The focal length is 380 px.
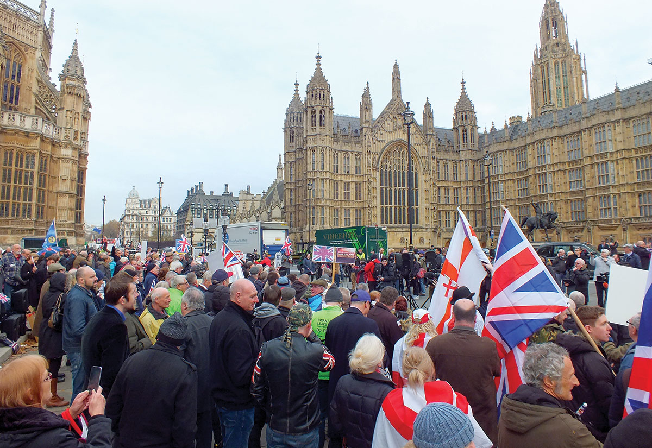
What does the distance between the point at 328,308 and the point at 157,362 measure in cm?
246

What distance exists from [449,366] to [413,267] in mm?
13161

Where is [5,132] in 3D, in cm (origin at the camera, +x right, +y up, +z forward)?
(-2055, 585, 2416)

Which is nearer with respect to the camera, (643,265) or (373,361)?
(373,361)

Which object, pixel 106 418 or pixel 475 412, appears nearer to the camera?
pixel 106 418

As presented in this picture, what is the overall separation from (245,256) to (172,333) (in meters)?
23.5

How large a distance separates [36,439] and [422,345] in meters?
3.69

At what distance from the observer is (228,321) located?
407cm

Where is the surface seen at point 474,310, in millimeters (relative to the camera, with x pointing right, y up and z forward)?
(1561, -911, 3977)

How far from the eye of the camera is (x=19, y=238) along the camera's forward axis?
81.5 feet

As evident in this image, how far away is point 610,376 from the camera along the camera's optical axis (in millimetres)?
3264

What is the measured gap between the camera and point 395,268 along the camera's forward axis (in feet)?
49.6

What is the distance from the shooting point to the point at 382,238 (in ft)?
84.9

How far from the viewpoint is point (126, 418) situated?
128 inches

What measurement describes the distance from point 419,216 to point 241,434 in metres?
45.6

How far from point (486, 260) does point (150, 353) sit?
474 centimetres

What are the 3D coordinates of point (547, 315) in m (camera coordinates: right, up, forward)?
(2.46, -1.01, 4.19)

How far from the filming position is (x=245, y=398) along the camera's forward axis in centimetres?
399

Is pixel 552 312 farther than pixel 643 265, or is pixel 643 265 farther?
pixel 643 265

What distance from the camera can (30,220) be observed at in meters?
25.2

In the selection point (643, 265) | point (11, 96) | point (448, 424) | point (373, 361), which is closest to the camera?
point (448, 424)

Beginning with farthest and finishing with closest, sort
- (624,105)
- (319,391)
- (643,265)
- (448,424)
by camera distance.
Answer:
(624,105)
(643,265)
(319,391)
(448,424)

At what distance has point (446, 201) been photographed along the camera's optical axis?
50.7m
